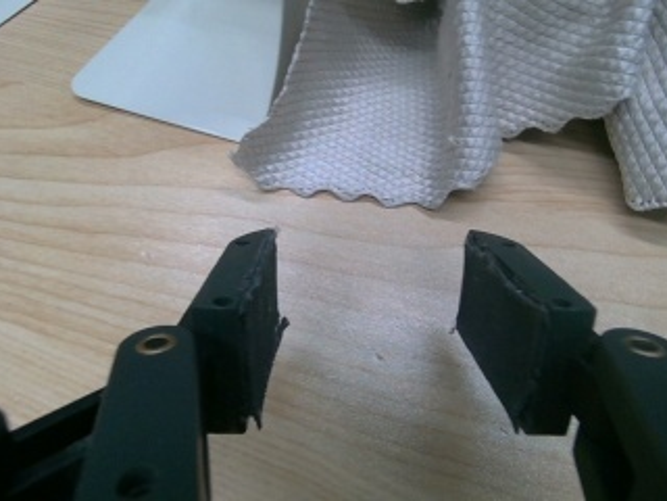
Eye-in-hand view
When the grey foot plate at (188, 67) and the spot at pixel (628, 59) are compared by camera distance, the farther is the grey foot plate at (188, 67).
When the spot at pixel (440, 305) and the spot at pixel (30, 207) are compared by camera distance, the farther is the spot at pixel (30, 207).
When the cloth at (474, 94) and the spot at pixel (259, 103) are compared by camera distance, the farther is the spot at pixel (259, 103).
